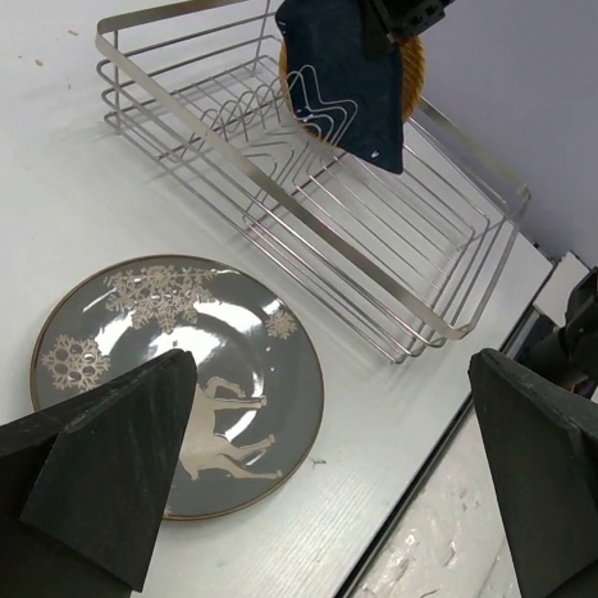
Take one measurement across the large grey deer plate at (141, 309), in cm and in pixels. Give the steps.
Real size ≈ 20.9 cm
Edges: (78, 287), (295, 468)
Apparent size = √((295 - 78)² + (468 - 287)²) = 283 px
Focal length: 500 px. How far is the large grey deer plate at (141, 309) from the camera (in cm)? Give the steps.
Distance from the camera = focal length × real size / apparent size = 500 × 20.9 / 283 = 36.9 cm
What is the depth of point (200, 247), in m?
0.47
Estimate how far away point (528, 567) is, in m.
0.10
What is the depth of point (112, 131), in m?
0.49
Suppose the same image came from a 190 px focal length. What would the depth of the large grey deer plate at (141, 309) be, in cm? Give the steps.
Distance from the camera = focal length × real size / apparent size = 190 × 20.9 / 283 = 14.0 cm
